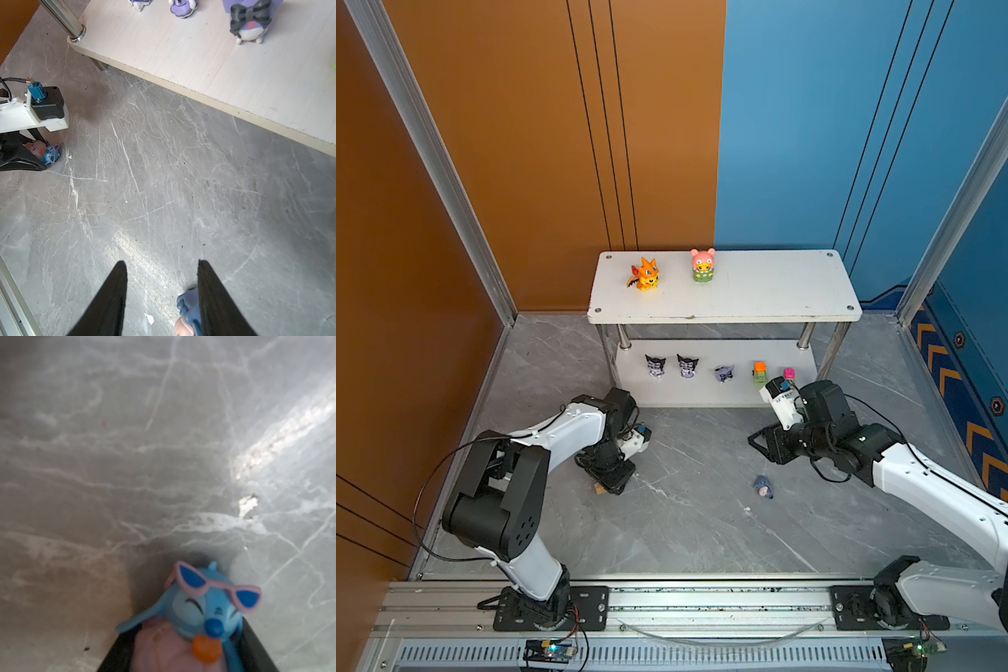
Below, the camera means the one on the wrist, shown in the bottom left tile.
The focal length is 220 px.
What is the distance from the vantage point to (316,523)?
74 millimetres

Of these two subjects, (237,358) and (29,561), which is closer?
(237,358)

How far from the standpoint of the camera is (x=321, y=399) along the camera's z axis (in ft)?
0.180

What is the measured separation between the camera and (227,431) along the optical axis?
0.060 m

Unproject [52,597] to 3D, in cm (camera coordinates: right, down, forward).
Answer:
(-4.5, 3.4, 9.2)

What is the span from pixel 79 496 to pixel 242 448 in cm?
5.1

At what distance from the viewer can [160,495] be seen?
0.070 m

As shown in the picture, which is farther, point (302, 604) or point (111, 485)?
point (302, 604)

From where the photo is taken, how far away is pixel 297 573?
8.6 centimetres

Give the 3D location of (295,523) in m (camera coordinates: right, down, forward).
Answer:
(0.045, 0.007, 0.074)

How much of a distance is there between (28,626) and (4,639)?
0.016 m

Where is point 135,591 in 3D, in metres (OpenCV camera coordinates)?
(-0.013, 0.033, 0.090)

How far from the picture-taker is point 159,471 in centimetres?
6.6

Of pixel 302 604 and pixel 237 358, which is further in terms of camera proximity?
pixel 302 604

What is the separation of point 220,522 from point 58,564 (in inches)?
2.36

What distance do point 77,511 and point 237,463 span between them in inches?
2.03

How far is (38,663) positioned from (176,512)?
4.16 inches

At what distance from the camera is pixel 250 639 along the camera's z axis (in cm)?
7.2

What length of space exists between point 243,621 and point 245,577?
15mm

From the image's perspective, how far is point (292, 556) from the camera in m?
0.081

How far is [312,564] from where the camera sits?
8.3 centimetres
